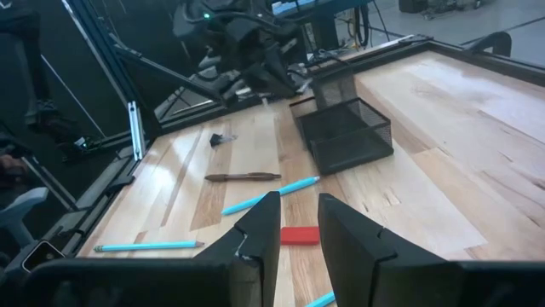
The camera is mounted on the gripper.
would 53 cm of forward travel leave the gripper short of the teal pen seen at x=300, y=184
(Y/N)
N
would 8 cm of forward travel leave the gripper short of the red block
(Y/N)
Y
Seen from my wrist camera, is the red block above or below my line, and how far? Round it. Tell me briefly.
Estimate: 13 cm down.
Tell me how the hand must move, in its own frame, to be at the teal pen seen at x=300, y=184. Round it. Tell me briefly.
Shift 2 cm right, 11 cm down and 24 cm forward.
